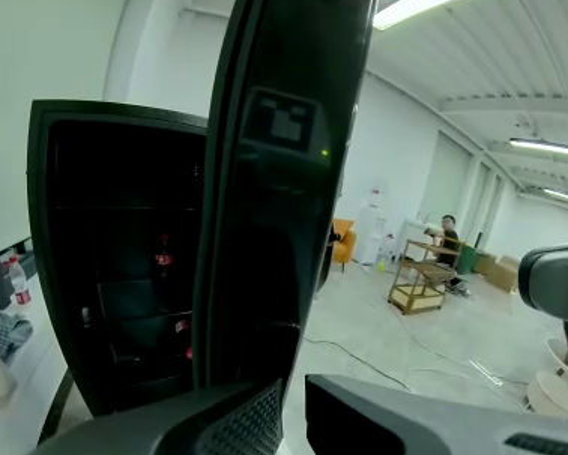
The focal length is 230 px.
<question>Which one is less deep in the scene, pixel (370, 98) or pixel (319, 302)?</question>
<answer>pixel (319, 302)</answer>
<question>Tell me which of pixel (424, 129) and pixel (483, 241) is more distant from the lens.</question>
<answer>pixel (483, 241)</answer>
<question>Quick one: depth of pixel (422, 159)? A rough figure will do.</question>
<answer>343 cm</answer>
<question>If I drew a straight line from pixel (422, 158) to pixel (424, 129), how long would it be? A rough figure will do.</question>
<answer>47 cm</answer>
<question>What's the distance to pixel (422, 158) from the camera position? A rough figure will do.</question>
<answer>342 cm</answer>
